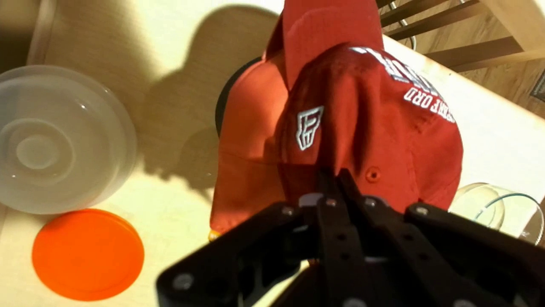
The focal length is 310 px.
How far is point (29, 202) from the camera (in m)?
0.403
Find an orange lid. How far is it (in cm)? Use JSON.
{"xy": [87, 255], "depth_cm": 48.4}
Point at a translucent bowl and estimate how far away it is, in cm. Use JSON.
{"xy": [59, 141], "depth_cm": 39.4}
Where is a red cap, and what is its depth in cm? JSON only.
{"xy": [374, 123], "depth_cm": 16.5}
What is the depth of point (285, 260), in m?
0.124
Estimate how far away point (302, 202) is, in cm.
14.0
